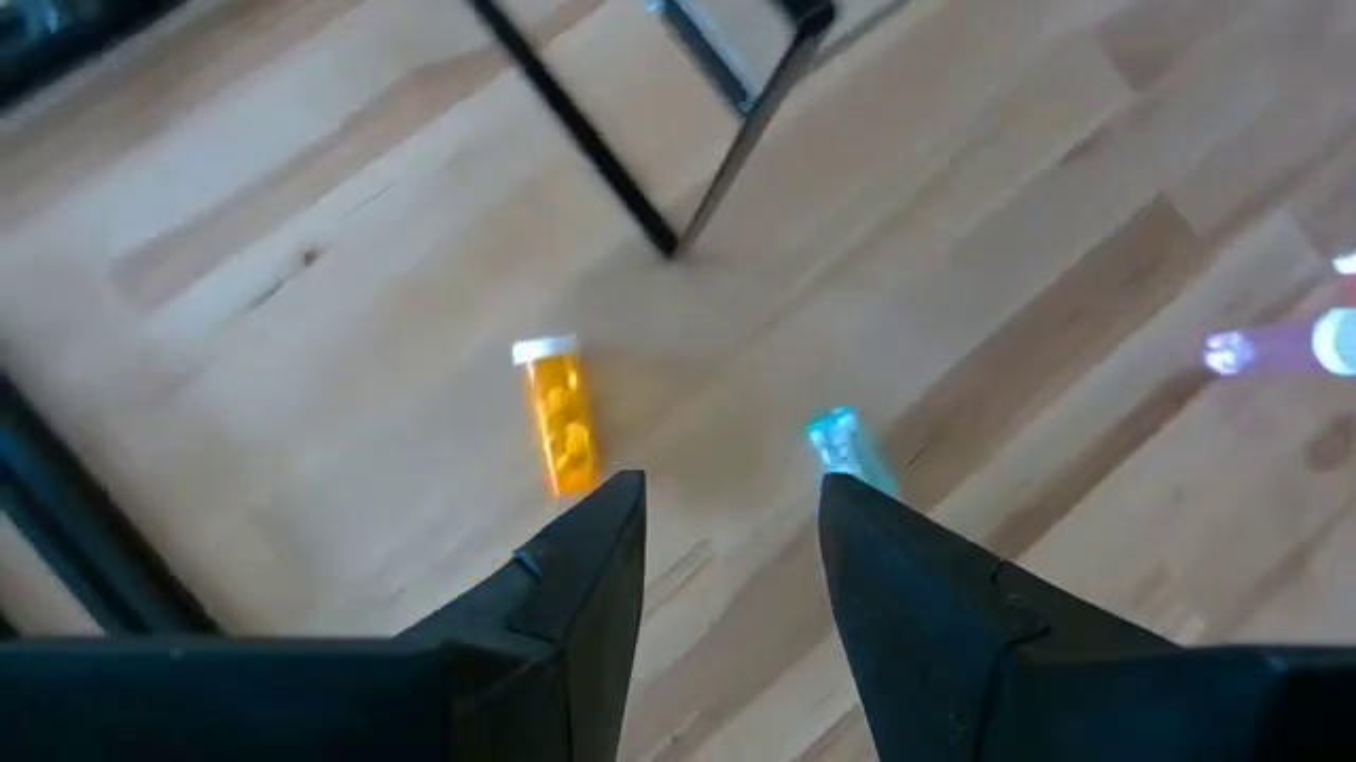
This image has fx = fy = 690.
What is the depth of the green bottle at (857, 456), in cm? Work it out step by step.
True span ≈ 2.8 cm
Endpoints: (827, 473), (879, 444)
Span in pixels = √((879 − 827)² + (473 − 444)²) = 60 px
Distance = focal length × true span ÷ span in pixels = 690 × 2.8 ÷ 60 = 32.2 cm
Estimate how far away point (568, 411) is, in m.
0.280
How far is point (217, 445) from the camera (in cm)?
27.2
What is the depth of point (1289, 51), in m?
0.342
